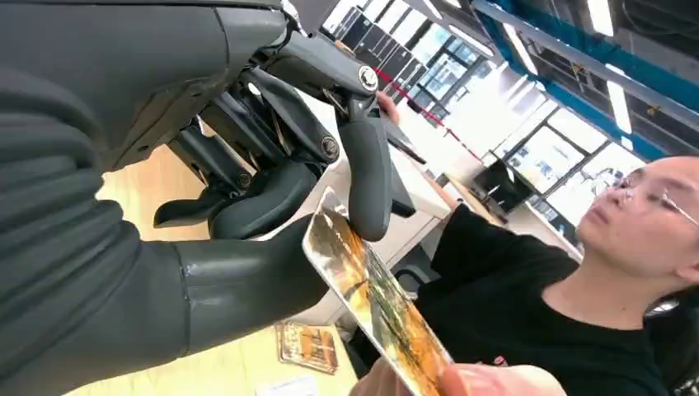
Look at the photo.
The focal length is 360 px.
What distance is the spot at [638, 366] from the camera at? 42.8 cm
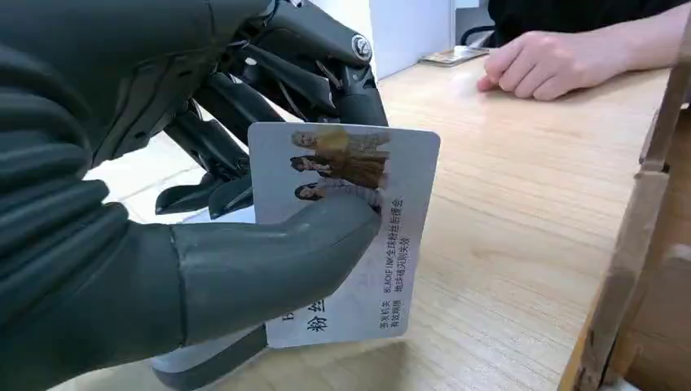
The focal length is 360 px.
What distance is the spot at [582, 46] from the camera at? 32.8 cm
